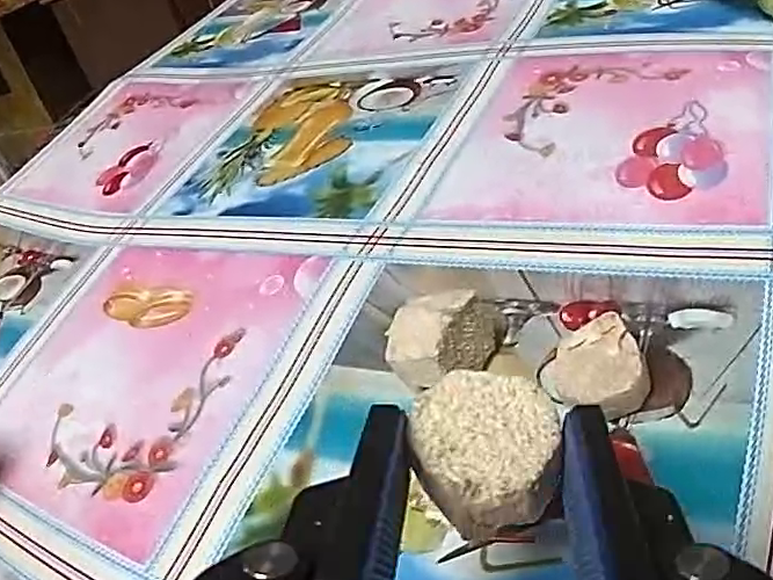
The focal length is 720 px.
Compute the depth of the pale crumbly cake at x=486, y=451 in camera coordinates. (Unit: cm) 11.7 centimeters.
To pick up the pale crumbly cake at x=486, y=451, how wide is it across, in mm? 26 millimeters.
